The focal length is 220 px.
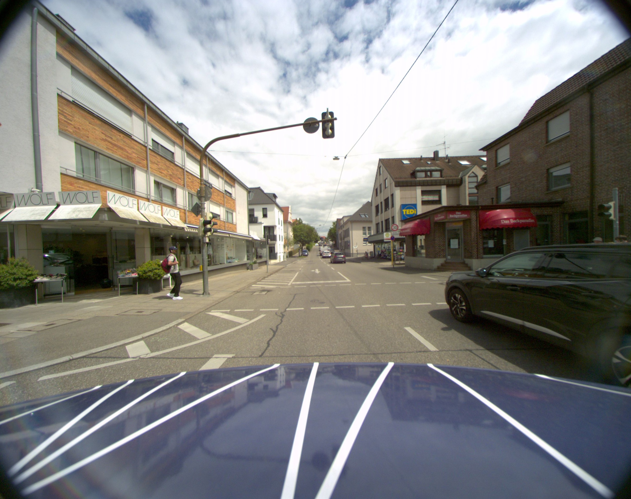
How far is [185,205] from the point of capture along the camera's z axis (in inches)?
593

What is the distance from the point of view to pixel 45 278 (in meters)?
7.47

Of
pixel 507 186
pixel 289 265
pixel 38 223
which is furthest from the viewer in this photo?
pixel 289 265

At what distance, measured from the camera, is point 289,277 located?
1553cm

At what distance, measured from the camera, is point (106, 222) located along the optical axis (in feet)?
22.0

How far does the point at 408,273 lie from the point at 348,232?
37765mm

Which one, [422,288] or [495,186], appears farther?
[495,186]

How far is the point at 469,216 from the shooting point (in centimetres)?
1329

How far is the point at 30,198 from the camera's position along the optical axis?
6.43 metres

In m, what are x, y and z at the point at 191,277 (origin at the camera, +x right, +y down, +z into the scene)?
(-6.79, 1.36, 11.99)

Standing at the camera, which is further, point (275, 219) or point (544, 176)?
point (275, 219)

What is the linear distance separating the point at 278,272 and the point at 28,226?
15042 millimetres

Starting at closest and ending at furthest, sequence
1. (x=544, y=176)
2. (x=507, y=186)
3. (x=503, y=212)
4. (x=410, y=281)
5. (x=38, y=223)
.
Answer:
(x=38, y=223), (x=410, y=281), (x=503, y=212), (x=544, y=176), (x=507, y=186)

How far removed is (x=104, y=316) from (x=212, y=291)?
4015 millimetres

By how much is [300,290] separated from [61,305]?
7.83 m

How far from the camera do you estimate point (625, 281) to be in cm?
220

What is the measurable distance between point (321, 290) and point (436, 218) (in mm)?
9790

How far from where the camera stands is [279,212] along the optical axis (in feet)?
130

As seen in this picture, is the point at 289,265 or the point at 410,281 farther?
the point at 289,265

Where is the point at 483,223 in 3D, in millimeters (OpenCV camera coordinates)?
(9869, -1662, 13106)

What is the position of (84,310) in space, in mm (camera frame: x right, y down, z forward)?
(-6795, 1696, 6488)

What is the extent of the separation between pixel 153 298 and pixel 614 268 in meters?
11.0

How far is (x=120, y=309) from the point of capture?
21.7ft
